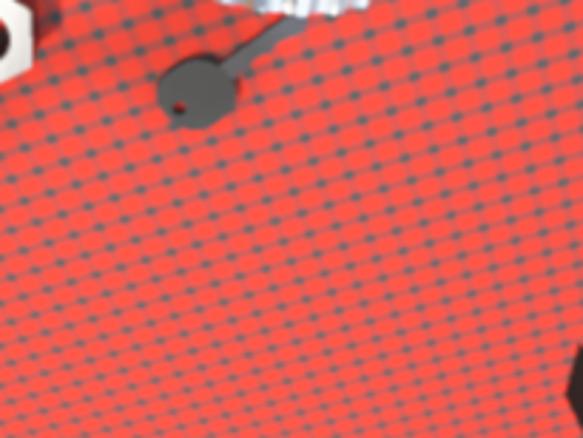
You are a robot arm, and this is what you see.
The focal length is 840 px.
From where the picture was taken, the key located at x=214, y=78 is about 216 mm away.
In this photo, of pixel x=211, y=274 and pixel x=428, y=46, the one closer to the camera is pixel x=428, y=46.
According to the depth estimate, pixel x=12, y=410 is 288 mm from the camera.
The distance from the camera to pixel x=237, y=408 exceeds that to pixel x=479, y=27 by 79 mm.
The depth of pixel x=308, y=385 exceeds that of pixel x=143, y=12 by 89 mm.
